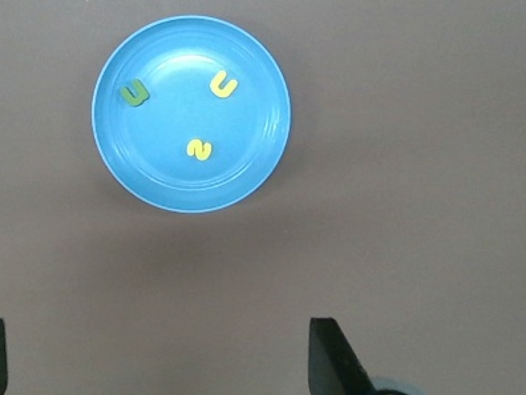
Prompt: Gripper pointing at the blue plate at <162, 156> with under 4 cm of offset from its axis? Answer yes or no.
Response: yes

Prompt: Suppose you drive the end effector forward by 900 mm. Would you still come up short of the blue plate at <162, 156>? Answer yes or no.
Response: no

